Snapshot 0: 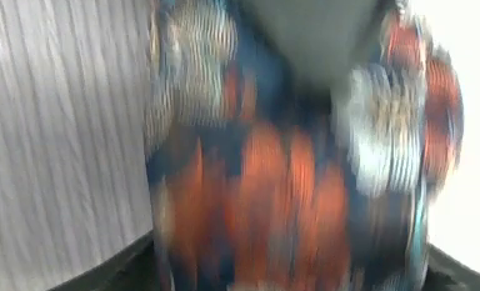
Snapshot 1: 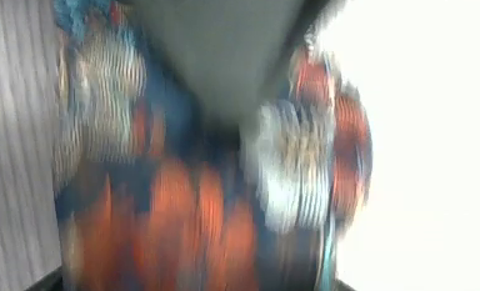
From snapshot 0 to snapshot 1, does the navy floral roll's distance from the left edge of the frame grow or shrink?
shrink

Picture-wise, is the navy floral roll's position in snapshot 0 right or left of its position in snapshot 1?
right

